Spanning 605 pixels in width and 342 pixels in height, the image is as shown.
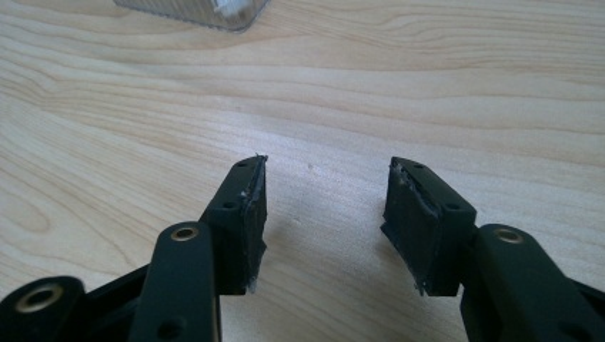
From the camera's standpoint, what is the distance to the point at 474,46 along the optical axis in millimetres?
143

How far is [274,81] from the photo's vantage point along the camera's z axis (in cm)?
14.7

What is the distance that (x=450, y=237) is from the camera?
7.1 cm

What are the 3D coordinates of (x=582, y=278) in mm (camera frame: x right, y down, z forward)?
(87, 33, 95)

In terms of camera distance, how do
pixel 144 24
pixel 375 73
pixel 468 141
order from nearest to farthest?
pixel 468 141
pixel 375 73
pixel 144 24

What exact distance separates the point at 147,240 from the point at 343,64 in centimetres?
11.4

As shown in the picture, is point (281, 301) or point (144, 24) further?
point (144, 24)

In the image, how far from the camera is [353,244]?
0.109m

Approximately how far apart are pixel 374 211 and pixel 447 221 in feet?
0.145

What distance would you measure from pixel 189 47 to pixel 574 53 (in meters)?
0.183

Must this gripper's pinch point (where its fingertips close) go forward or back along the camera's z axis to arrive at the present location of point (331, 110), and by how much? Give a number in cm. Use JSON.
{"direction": "forward", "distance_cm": 2.3}

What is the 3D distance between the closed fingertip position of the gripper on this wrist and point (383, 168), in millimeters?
26

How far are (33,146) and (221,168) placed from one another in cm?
9.7

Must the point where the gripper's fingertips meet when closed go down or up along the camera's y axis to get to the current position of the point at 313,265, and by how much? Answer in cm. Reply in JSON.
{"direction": "down", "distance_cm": 2.4}

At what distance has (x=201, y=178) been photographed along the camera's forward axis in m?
0.128

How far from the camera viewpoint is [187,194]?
12.5 cm

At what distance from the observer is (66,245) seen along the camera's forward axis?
0.121 m

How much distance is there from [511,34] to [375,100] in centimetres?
7.4

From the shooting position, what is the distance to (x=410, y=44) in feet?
0.486

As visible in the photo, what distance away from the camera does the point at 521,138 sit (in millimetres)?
119

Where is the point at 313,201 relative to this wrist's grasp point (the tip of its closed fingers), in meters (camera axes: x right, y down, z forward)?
(-0.004, 0.003, 0.005)

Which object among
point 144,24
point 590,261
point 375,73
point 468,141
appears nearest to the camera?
point 590,261

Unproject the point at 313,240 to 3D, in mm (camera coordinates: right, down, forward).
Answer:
(4, 24, 111)

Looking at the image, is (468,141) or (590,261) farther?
(468,141)

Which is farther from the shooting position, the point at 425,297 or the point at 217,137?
the point at 217,137

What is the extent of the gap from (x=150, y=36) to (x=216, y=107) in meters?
0.072

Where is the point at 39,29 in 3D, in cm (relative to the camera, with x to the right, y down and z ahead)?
(-16.2, -8.9, 19.1)
